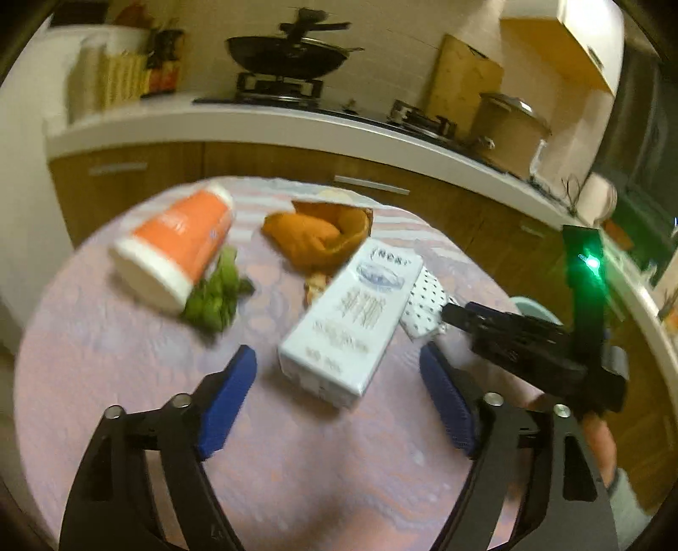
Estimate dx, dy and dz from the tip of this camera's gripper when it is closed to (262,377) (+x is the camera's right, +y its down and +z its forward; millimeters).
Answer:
(-54, 33, 39)

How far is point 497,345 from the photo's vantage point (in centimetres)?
13.9

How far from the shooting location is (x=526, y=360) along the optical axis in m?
0.121

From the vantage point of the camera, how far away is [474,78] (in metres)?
0.694

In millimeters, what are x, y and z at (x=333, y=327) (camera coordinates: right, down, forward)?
(-3, 28, 158)

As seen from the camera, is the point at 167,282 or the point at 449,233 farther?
the point at 449,233

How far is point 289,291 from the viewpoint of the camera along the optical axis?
23.0cm

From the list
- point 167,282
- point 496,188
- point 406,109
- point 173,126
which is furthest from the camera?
point 406,109

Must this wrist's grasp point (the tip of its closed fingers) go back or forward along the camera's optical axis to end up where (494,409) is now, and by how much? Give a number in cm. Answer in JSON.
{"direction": "back", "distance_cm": 6.4}

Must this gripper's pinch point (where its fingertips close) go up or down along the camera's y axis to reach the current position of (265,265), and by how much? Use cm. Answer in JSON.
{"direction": "up", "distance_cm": 5.0}

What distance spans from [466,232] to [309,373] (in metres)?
0.550

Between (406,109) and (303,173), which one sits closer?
(303,173)

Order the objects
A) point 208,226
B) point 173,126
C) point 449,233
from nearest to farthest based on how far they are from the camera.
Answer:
point 208,226 < point 173,126 < point 449,233

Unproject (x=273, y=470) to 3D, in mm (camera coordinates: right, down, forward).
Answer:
(-40, 116, 125)

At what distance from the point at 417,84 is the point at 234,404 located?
109.3 cm

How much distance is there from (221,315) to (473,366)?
0.228 meters

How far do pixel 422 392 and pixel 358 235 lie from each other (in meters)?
0.148

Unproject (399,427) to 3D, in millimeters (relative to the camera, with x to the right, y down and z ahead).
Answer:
(44, 107, 165)

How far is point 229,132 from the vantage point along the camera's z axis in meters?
0.328

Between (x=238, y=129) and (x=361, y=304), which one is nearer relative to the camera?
(x=361, y=304)

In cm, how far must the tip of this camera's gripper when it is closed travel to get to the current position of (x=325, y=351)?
1.7

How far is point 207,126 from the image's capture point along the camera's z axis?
0.312 m

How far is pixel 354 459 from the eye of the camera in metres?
0.142

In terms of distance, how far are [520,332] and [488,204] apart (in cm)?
47.6

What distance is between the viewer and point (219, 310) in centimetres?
17.8

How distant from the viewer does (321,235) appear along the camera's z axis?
24.1cm
